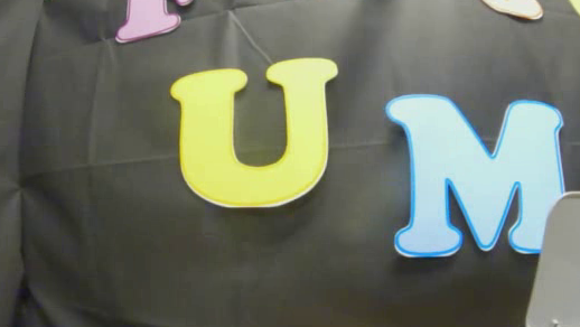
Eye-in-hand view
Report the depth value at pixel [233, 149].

69.5cm

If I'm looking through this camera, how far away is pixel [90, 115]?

76.6cm

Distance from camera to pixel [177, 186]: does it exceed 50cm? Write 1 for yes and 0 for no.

1

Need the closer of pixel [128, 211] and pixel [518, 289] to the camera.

Pixel [518, 289]

